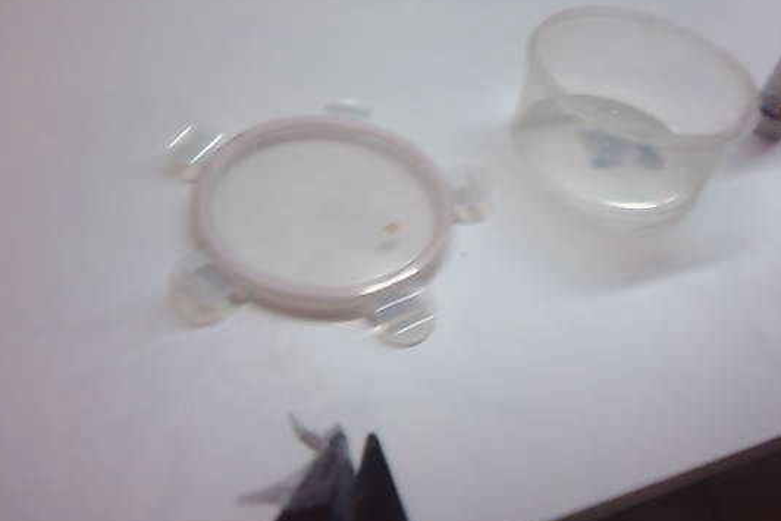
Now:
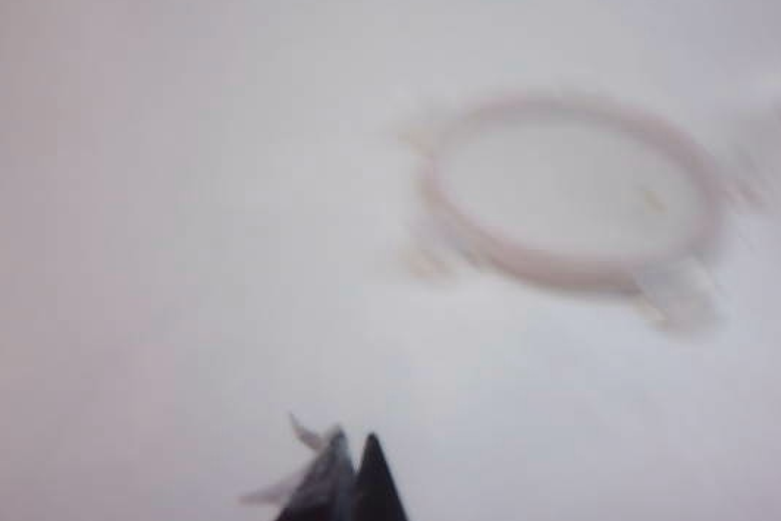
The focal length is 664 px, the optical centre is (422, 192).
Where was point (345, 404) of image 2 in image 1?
[110, 458]
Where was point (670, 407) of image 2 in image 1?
[386, 418]
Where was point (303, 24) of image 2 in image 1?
[61, 26]
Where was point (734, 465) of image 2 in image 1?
[428, 461]
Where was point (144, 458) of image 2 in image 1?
out of view
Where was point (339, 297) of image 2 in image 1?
[104, 351]
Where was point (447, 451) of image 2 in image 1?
[201, 488]
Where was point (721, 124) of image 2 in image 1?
[459, 138]
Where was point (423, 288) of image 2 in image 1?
[185, 333]
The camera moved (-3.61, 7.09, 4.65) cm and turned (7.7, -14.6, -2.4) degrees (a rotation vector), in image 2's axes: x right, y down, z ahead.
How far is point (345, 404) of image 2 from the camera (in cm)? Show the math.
Match in image 1: (110, 458)
Lens distortion: small
Without the rotation = (110, 458) rotated by (-7.7, 14.6, 2.4) degrees = (274, 530)
Parallax in y = 530 - 404 = 126 px
Pixels from centre = 530 - 192 = 338 px
Depth = (focal length · move down - pixels from centre · move ahead) / parallax = (664 · 7.09 - 338 · 4.65) / 126 = (4707.76 - 1571.7) / 126 = 3136.06 / 126 = 24.9 cm
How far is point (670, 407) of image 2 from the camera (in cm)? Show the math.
Match in image 1: (386, 418)
Lens distortion: small
Without the rotation = (386, 418) rotated by (-7.7, 14.6, 2.4) degrees = (548, 530)
Parallax in y = 530 - 407 = 123 px
Pixels from centre = 530 - 192 = 338 px
Depth = (focal length · move down - pixels from centre · move ahead) / parallax = (664 · 7.09 - 338 · 4.65) / 123 = (4707.76 - 1571.7) / 123 = 3136.06 / 123 = 25.5 cm
